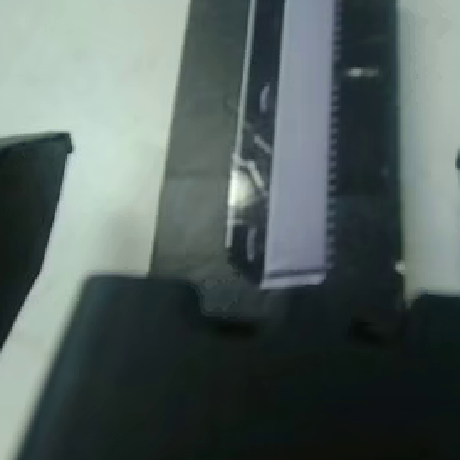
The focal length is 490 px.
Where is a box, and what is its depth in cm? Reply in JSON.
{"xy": [277, 220], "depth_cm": 11.1}
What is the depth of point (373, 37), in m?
0.128
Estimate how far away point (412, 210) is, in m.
0.138
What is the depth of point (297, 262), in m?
0.107
